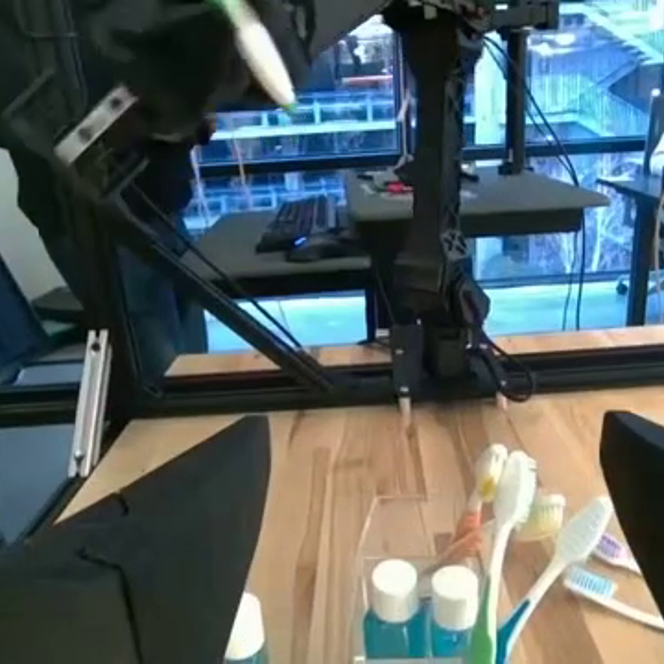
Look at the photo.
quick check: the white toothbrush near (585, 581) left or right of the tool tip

Easy: right.

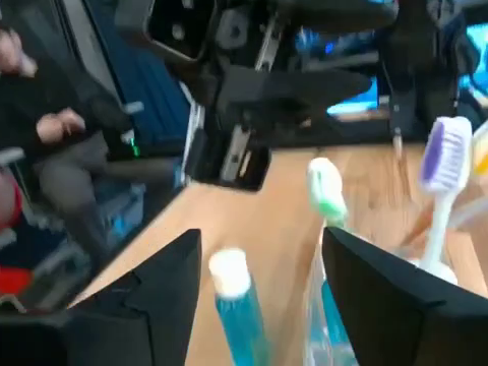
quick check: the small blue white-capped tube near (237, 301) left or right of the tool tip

Easy: left.

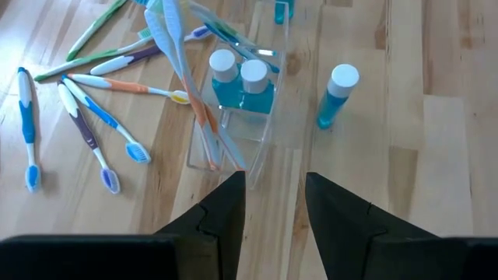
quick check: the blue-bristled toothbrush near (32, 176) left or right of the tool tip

Easy: left.

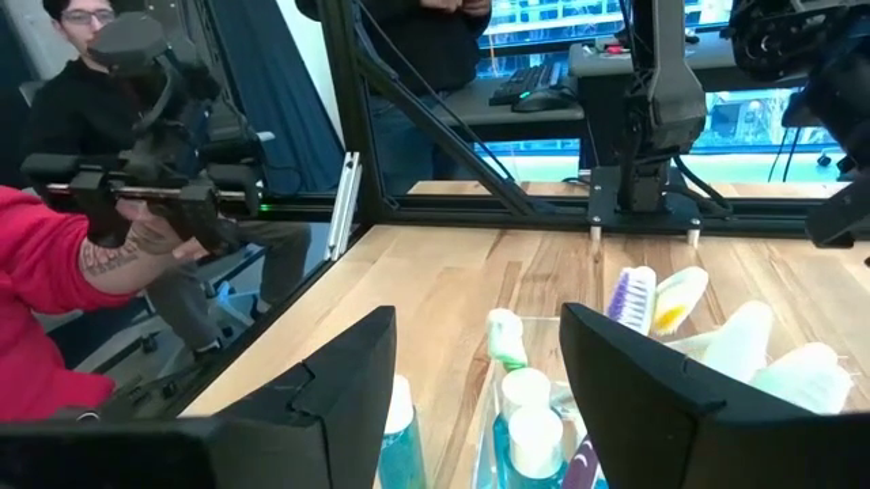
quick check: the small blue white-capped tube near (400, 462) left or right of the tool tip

Easy: left.

